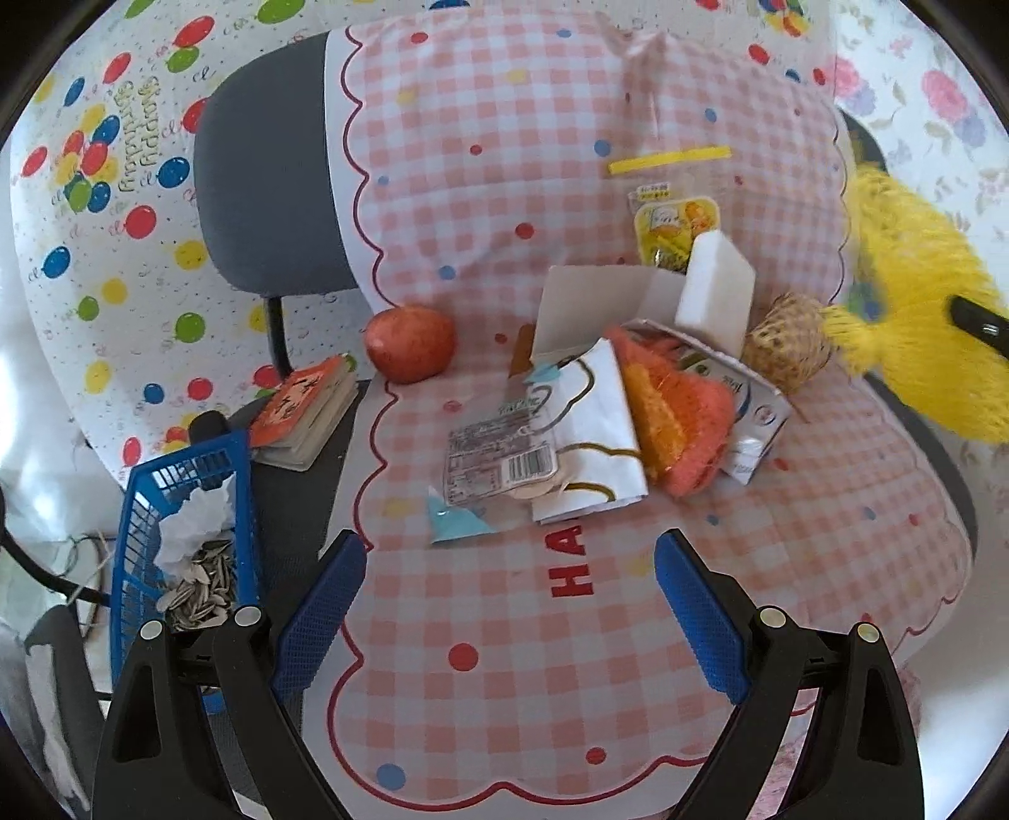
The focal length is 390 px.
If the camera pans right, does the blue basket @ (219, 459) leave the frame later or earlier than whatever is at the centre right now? Earlier
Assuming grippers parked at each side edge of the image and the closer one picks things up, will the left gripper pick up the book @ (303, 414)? Yes
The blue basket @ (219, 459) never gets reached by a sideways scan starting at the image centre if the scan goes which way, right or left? Right
